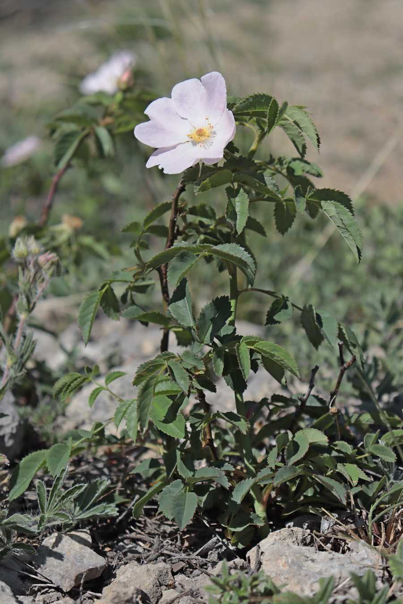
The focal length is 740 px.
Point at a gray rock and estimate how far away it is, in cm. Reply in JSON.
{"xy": [311, 562], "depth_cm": 32.7}
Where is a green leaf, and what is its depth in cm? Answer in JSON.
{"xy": [145, 401], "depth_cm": 32.1}
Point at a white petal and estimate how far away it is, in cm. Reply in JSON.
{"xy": [175, 158], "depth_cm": 33.3}
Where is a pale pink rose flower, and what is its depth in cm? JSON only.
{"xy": [188, 124], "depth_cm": 34.9}
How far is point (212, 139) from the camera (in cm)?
33.0
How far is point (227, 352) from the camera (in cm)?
33.8
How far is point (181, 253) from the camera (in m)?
0.327
